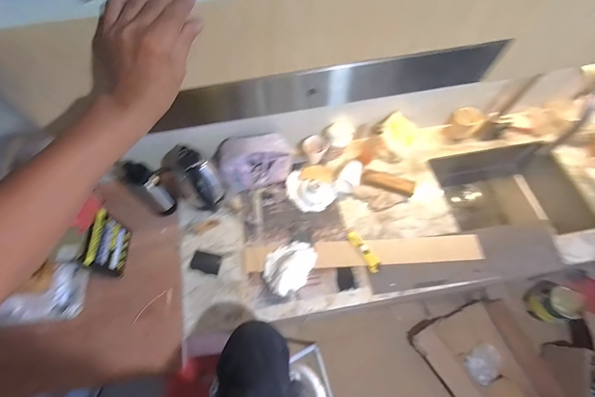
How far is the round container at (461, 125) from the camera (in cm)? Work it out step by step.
Edges: (447, 138), (478, 109)
Real span ~ 15.8 cm
Span in pixels = sqrt((478 - 447)**2 + (138 - 109)**2) = 42 px
Focal length ~ 300 px
Distance = focal length * real span / span in pixels = 300 * 15.8 / 42 = 112.9 cm
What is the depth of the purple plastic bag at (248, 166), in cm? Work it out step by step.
Edges: (213, 158), (293, 158)
Real span ~ 27.1 cm
Span in pixels = 293 - 213 = 80 px
Distance = focal length * real span / span in pixels = 300 * 27.1 / 80 = 101.6 cm
